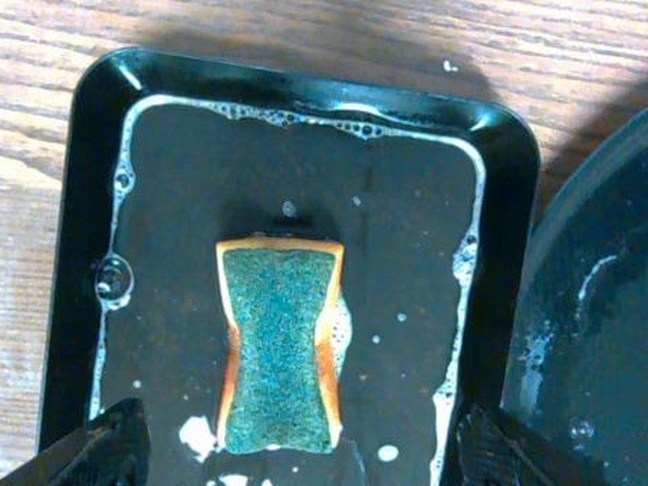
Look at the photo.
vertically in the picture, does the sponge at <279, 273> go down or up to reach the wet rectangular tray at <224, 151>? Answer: Up.
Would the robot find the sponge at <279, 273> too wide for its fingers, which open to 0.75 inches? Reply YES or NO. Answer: YES.
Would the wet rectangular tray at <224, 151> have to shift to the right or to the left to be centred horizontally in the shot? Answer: Right.
